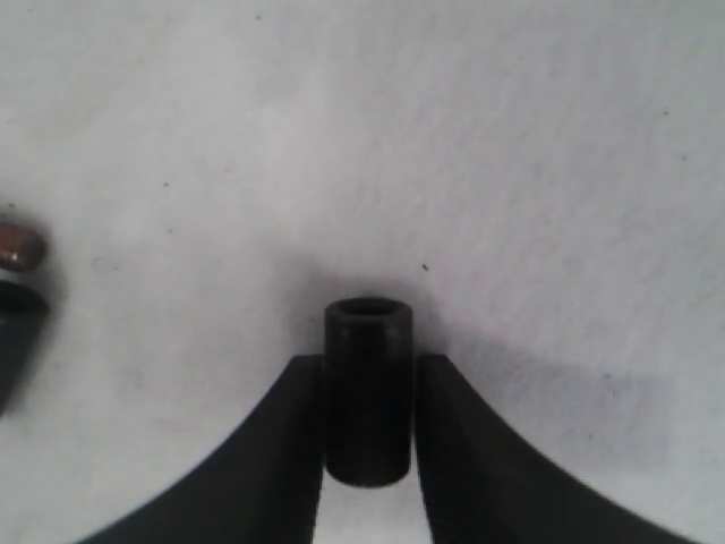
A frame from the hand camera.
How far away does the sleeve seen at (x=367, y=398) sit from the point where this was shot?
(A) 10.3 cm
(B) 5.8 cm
A

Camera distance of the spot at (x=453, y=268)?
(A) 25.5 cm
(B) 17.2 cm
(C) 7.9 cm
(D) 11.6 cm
D

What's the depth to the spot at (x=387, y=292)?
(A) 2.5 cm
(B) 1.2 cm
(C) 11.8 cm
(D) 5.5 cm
C

